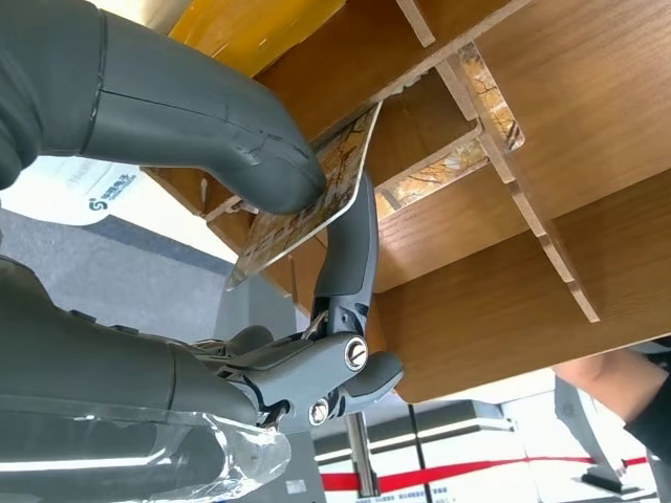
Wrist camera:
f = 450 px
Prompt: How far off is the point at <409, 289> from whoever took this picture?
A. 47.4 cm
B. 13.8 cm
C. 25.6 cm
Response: C. 25.6 cm

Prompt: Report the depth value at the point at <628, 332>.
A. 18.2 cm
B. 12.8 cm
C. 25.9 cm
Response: A. 18.2 cm

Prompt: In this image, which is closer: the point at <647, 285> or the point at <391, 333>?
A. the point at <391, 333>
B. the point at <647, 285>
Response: B. the point at <647, 285>

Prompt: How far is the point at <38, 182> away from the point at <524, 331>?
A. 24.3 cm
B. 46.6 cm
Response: A. 24.3 cm

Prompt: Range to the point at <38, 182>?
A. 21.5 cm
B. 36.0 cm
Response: A. 21.5 cm

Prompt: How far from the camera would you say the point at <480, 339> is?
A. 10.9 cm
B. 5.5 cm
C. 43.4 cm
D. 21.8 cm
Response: D. 21.8 cm

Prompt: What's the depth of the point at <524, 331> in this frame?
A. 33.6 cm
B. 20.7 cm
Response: B. 20.7 cm

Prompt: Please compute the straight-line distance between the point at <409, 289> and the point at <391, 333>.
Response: 2.7 cm

